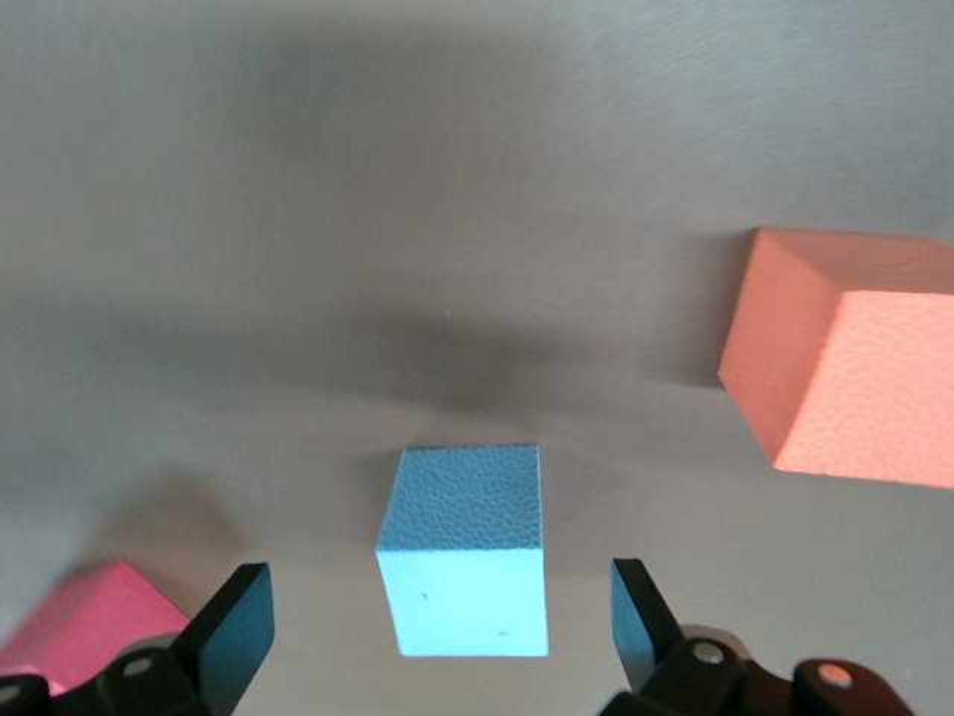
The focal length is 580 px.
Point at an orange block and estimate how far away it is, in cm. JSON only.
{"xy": [836, 369], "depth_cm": 15.9}
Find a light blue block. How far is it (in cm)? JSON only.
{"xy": [462, 533], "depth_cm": 21.5}
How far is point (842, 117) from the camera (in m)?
0.180
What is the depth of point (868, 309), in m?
0.151
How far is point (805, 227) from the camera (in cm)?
19.8
